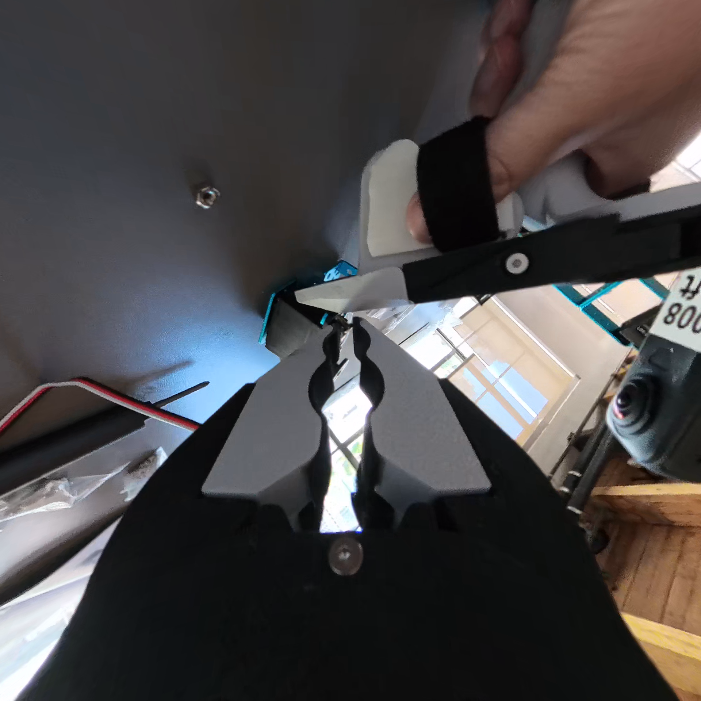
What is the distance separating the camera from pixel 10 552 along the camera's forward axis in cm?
20.3

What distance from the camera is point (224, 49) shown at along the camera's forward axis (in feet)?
0.23

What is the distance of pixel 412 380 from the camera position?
9.6cm

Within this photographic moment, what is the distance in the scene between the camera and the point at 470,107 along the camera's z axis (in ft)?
0.39

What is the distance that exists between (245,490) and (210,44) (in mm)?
103

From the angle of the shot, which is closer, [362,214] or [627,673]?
[627,673]

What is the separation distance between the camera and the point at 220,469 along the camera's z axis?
6.8 centimetres

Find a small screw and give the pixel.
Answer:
(342, 321)

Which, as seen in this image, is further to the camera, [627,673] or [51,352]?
[51,352]

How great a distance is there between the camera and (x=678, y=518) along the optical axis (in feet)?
7.99

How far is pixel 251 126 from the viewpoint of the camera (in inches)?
3.52

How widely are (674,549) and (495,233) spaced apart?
3776 mm

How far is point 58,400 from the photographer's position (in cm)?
12.3

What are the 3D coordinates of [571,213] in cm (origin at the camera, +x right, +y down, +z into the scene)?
(7.8, -4.8, 10.3)

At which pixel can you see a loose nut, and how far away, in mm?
(207, 196), 97 mm

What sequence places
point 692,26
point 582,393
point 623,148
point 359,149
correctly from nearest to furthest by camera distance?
1. point 692,26
2. point 623,148
3. point 359,149
4. point 582,393

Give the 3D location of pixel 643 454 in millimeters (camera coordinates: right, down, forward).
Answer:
(114, 40, 115)

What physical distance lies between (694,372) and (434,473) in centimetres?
10.5

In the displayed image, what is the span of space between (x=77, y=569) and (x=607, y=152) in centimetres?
52.0
